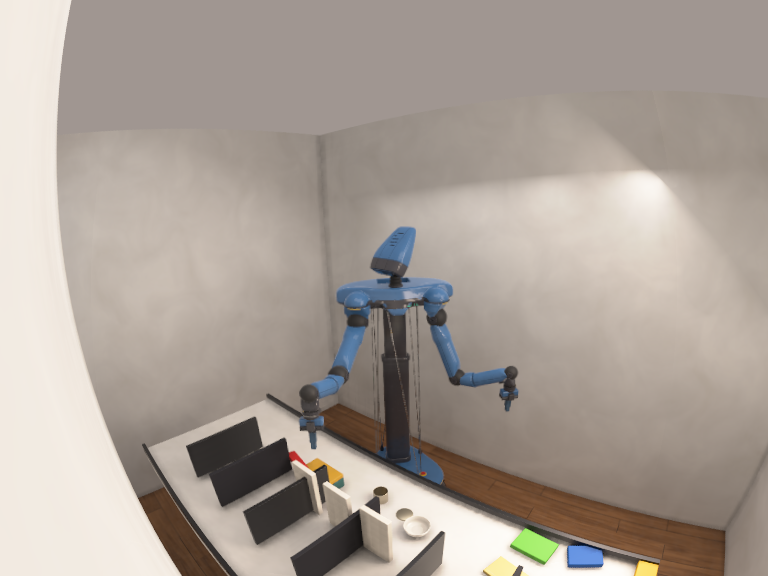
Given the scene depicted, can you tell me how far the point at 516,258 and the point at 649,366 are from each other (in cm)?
106.4

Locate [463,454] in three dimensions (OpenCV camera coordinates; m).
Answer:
(0.647, 1.356, 2.787)

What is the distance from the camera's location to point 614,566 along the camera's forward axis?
847 millimetres

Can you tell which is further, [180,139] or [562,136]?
[180,139]

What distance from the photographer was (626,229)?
1.726 meters

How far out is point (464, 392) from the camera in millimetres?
2672

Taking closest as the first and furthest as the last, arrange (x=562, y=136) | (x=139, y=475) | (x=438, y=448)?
(x=562, y=136) < (x=139, y=475) < (x=438, y=448)

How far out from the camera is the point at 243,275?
2773 millimetres

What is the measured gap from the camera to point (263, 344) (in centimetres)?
298.6

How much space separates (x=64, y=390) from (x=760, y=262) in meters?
2.342

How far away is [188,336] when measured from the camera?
2464mm

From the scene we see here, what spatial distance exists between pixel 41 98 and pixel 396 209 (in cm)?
271.7

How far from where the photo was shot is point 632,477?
1865mm

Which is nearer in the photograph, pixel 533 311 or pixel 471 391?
pixel 533 311

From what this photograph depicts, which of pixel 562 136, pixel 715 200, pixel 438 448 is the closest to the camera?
pixel 715 200

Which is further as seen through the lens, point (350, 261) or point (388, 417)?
point (350, 261)

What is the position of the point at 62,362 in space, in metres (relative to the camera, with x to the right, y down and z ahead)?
(-0.112, 0.026, 0.095)

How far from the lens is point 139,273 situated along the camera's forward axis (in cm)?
213.4

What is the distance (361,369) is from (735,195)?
317.0 cm

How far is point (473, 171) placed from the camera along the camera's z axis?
7.478ft

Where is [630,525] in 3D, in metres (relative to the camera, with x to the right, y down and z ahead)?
(1.647, 1.587, 1.751)

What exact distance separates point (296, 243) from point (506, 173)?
182.9 centimetres

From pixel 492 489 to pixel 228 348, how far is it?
2.277 metres
